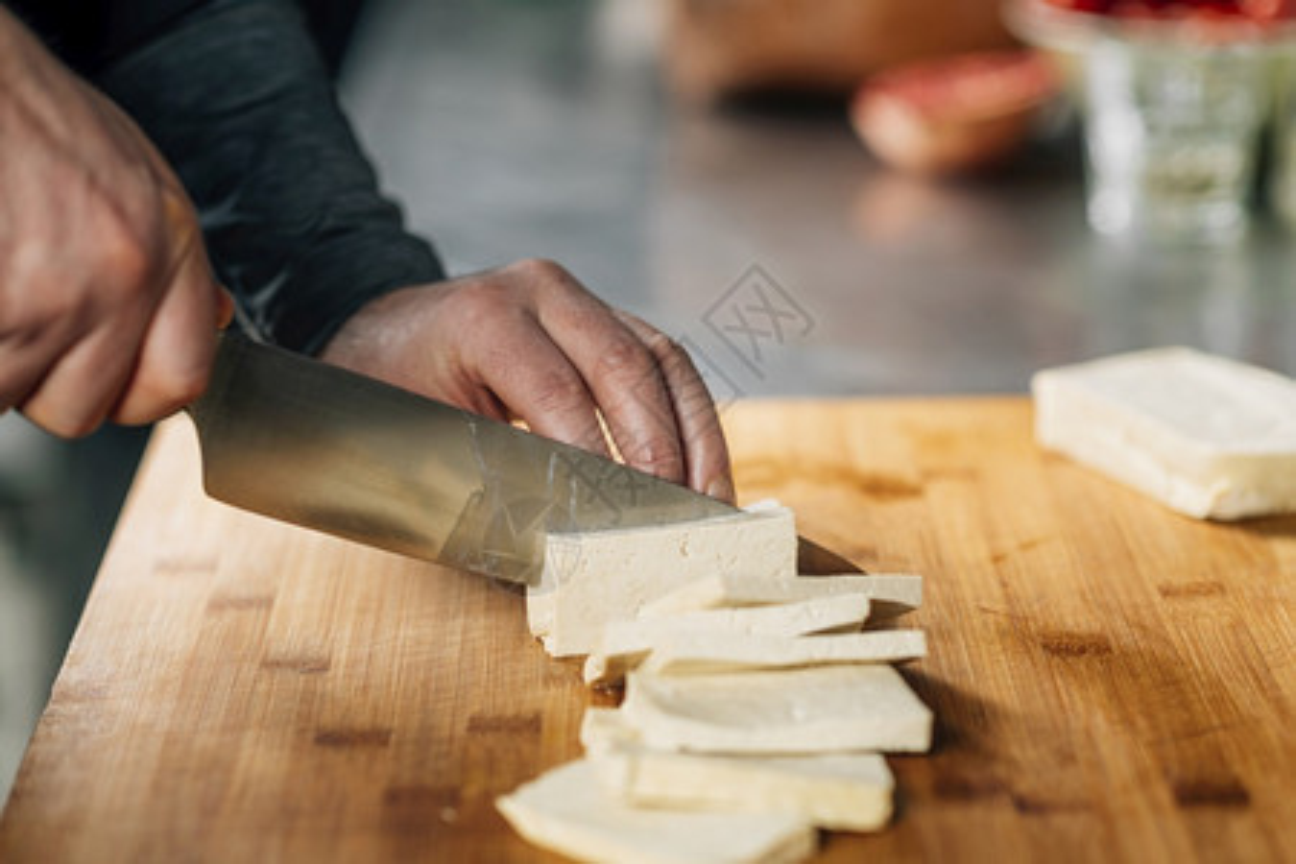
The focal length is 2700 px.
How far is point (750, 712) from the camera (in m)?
0.655
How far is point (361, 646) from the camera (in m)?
0.726
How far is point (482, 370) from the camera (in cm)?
74.4
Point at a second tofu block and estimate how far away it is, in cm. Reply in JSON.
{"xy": [649, 571], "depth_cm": 71.0}
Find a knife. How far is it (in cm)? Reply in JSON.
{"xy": [416, 470], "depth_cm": 72.0}
